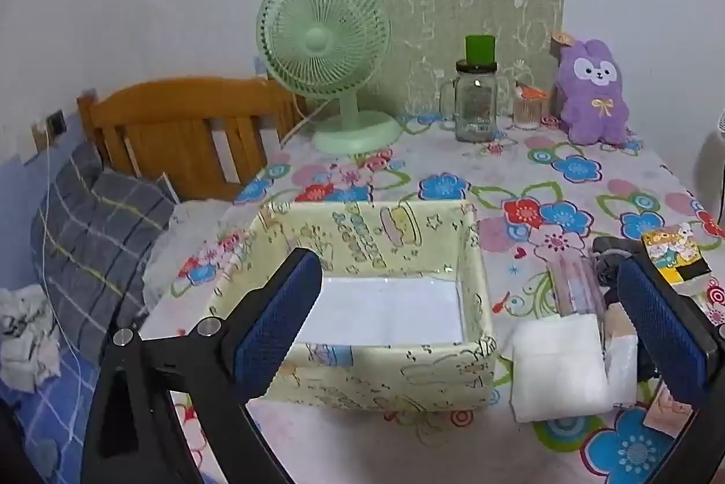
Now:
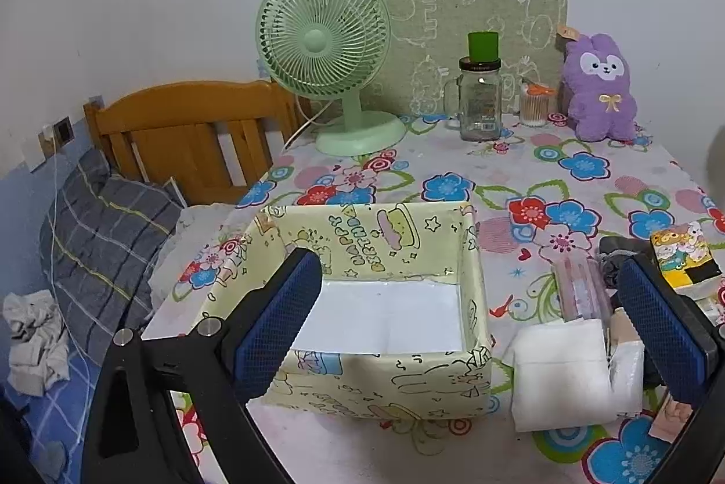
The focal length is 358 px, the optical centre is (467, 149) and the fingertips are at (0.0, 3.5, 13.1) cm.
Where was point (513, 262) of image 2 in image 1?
[509, 260]
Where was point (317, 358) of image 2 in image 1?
[329, 350]
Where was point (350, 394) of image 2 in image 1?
[358, 387]
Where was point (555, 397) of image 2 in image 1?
[552, 389]
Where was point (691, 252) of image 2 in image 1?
[682, 251]
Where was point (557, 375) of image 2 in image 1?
[554, 367]
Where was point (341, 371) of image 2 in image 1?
[351, 363]
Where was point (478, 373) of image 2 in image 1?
[484, 363]
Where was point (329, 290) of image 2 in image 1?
[330, 286]
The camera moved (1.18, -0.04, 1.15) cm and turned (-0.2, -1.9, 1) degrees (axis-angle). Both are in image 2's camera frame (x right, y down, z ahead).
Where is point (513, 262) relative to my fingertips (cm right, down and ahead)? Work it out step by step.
Match in image 1: (509, 260)
Lens distortion: small
With the camera's turn undone = (509, 260) rotated by (0.2, 1.9, -1) degrees = (523, 258)
Parallax in x = 523 - 513 = 10 px
Pixels from centre = 523 - 467 = 56 px
Depth = (focal length × move right - pixels from centre × move ahead) / parallax = (358 × 1.18 - 56 × 1.15) / 10 = (422.44 - 64.4) / 10 = 358.04 / 10 = 35.8 cm
Right of the camera ≈ 4.8 cm
Down from the camera ≈ 11.8 cm
Offset = (right, down, depth) - fingertips = (4.8, 11.8, 35.8) - (0.0, 3.5, 13.1) = (4.8, 8.3, 22.7) cm
Between the fingers? no
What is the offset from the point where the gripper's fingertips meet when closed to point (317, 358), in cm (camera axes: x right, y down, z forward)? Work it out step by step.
Match in image 1: (329, 350)
Lens distortion: too large to triangulate
Depth ≈ 15.9 cm
Right of the camera ≈ -8.2 cm
Down from the camera ≈ 11.4 cm
Offset = (right, down, depth) - fingertips = (-8.2, 11.4, 15.9) - (0.0, 3.5, 13.1) = (-8.2, 7.9, 2.8) cm
Between the fingers? no
